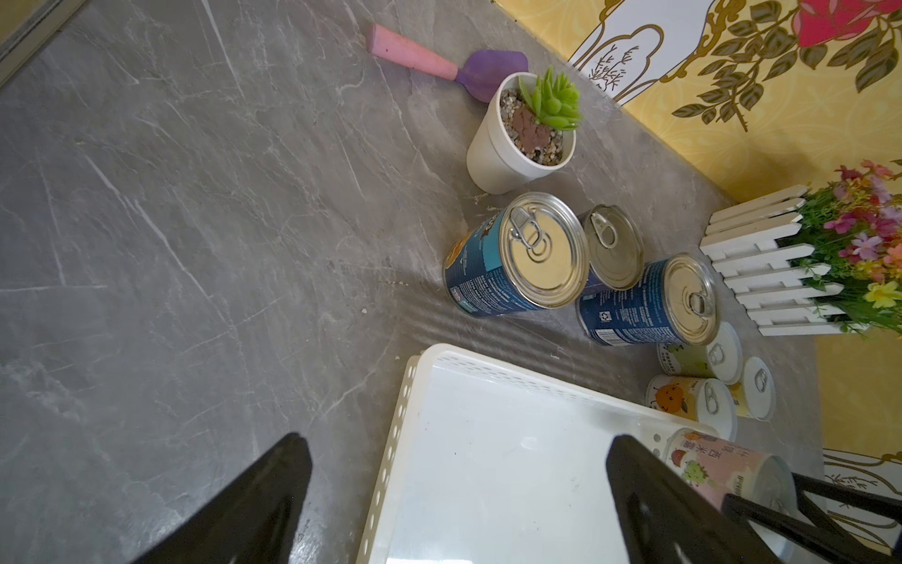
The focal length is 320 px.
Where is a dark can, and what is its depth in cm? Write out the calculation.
Position in the image: (609, 228)
Edges: (609, 206), (613, 289)
Size in the image = sqrt((613 - 609)^2 + (289 - 206)^2) = 83 px
Physical size ≈ 7.0 cm
Distance from the camera = focal length * physical size / size in the image = 320 * 7.0 / 83 = 27.0 cm
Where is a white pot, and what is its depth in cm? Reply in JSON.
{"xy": [502, 169], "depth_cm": 30.7}
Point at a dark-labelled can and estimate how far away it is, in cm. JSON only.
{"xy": [665, 310], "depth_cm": 28.8}
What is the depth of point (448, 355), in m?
0.224
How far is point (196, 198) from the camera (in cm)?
24.8
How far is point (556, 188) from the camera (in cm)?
41.4
